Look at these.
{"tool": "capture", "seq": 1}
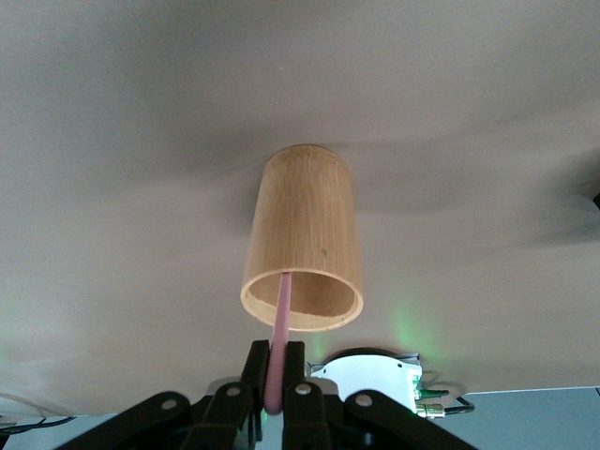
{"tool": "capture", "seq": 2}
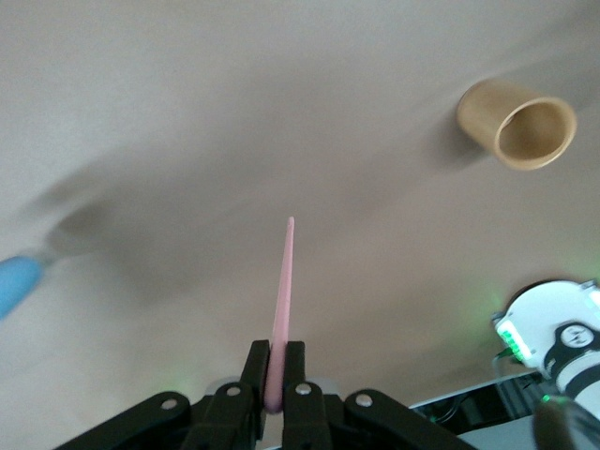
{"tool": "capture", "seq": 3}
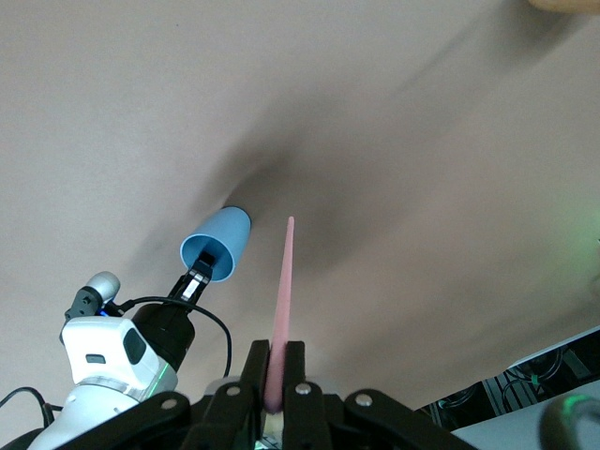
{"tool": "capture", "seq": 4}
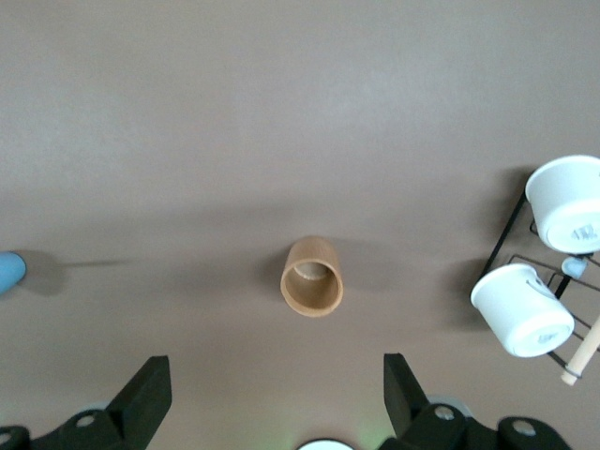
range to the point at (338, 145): 55 cm
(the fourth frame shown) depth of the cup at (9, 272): 58 cm
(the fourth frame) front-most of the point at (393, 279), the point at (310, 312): the point at (310, 312)
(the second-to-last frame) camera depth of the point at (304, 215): 56 cm
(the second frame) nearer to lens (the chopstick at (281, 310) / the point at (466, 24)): the chopstick at (281, 310)
